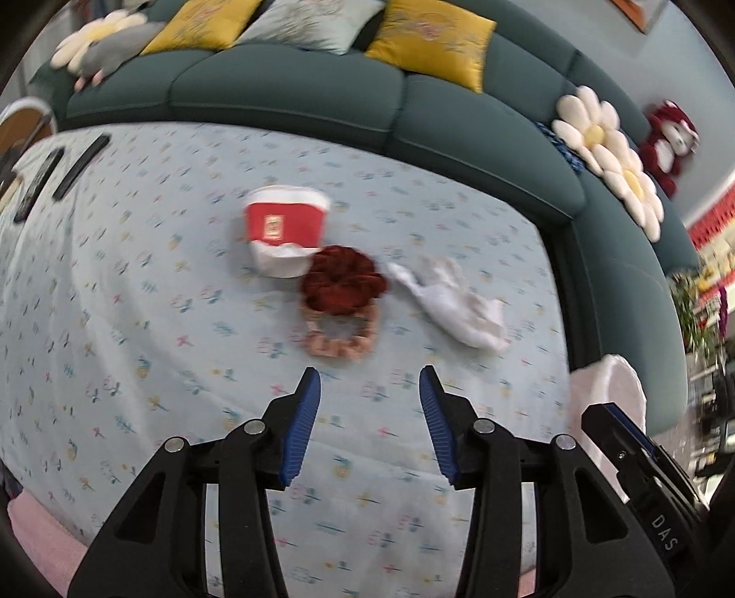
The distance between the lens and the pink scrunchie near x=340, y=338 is 10.0 inches.
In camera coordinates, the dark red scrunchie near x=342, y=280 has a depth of 9.1 inches.
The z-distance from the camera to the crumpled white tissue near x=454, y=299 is 10.8 inches.
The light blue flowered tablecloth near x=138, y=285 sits 8.5 inches from the camera.
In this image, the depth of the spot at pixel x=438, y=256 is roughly 12.8 inches.
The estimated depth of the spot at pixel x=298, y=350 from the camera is 9.4 inches.
